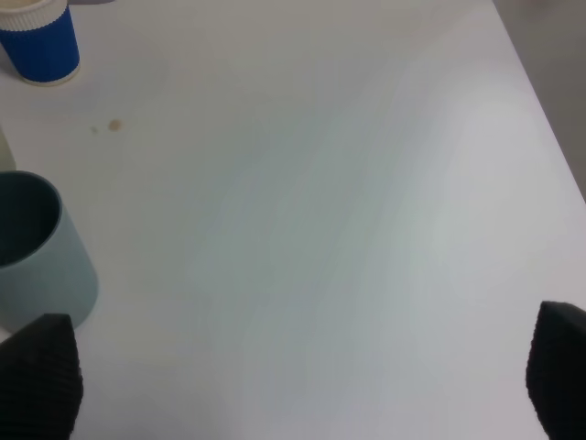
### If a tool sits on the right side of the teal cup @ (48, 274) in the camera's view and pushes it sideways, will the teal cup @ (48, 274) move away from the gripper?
Yes

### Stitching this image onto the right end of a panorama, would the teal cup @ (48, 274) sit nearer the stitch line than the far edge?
Yes

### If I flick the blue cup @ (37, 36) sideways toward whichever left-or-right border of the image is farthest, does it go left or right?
Right

